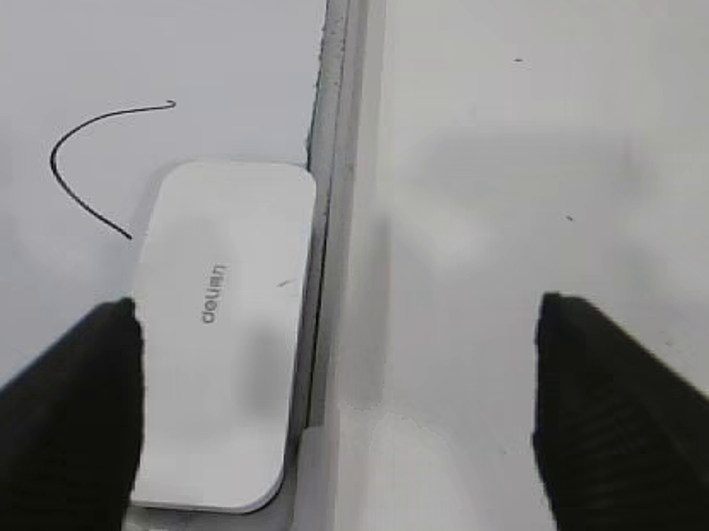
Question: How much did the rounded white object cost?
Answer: Can't tell from the photo.

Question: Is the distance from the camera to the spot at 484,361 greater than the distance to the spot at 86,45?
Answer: no

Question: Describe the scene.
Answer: A white rectangular object with rounded corners lies on the left, beside a grey strip that runs from top to bottom. A thin, curved dark line is on the pale surface above it, and a plain whitish surface fills the right side. Two dark, blurry gripper fingers reach in from the lower left and right edges.

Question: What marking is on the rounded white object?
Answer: It has the grey brand name "deli" with Chinese characters, printed sideways.

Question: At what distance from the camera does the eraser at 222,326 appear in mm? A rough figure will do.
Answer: 296mm

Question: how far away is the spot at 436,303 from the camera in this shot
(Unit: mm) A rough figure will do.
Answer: 355mm

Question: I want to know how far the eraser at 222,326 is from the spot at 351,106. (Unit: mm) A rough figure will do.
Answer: 146mm

